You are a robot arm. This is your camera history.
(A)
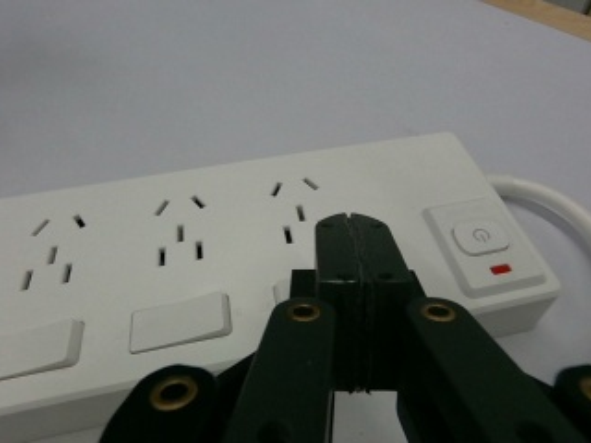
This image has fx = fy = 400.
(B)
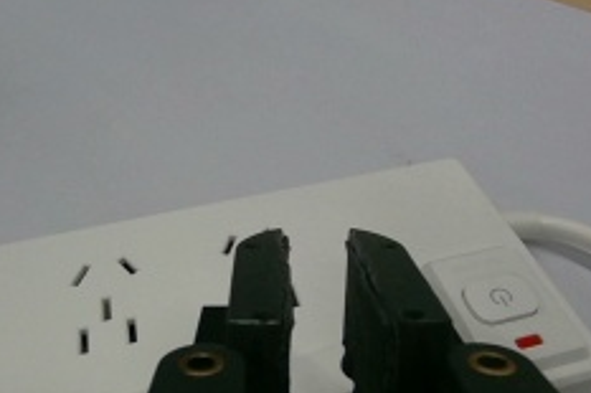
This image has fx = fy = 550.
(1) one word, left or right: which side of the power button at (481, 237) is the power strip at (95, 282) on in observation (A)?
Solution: Left
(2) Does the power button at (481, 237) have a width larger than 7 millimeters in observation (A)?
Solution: Yes
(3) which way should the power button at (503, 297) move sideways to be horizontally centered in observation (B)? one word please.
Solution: Left
